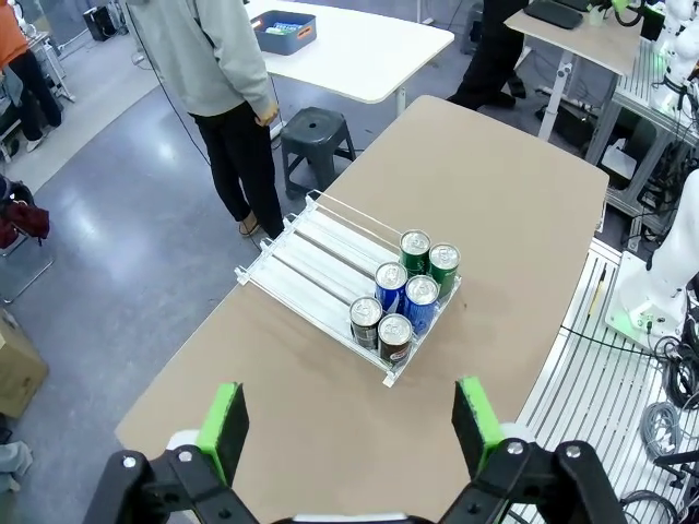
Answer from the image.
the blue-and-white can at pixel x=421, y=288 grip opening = 48 millimeters
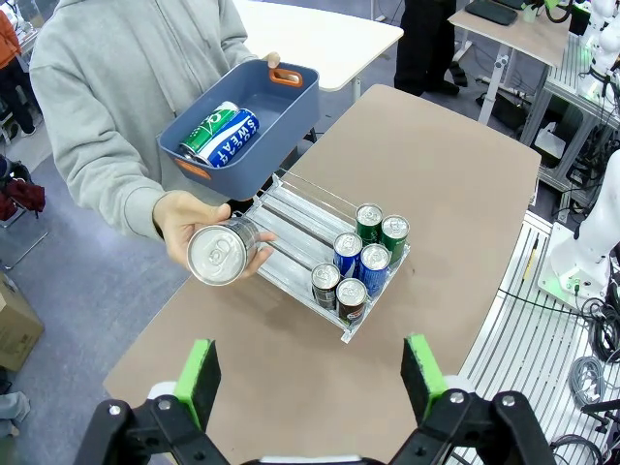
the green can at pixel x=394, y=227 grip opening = 47 millimeters
